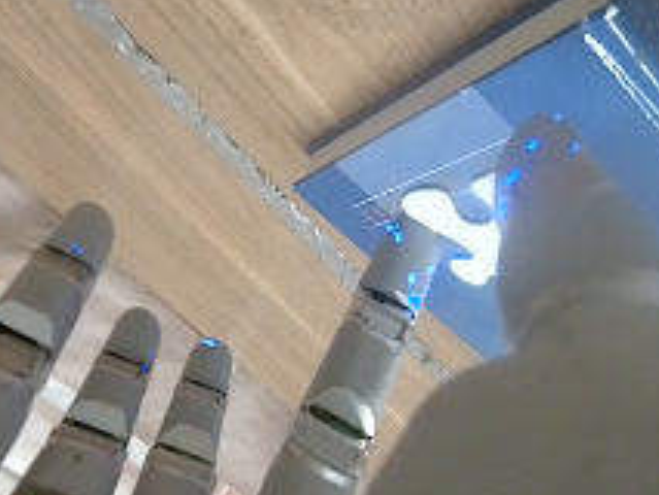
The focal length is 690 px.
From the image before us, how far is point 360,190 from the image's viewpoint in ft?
0.99

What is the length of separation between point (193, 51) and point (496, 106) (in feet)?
0.48

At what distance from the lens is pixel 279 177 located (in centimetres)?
36.7

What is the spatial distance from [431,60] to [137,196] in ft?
0.86

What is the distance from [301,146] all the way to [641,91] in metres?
0.16

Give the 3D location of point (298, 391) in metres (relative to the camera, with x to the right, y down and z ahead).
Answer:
(-0.032, 0.129, 0.649)

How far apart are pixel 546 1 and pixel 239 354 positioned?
18.46 inches

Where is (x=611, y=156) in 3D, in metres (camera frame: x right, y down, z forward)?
(0.083, -0.023, 0.227)

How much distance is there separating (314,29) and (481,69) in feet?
0.24

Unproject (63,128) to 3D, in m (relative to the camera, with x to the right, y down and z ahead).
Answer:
(-0.169, -0.067, 0.434)

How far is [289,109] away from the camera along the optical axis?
12.59 inches

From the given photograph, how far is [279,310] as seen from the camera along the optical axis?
1.680ft

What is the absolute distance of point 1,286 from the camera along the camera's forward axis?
514mm

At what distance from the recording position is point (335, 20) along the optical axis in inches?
10.58

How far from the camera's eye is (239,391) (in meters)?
0.66

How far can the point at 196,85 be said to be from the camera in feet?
1.11

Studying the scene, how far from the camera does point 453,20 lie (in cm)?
24.6
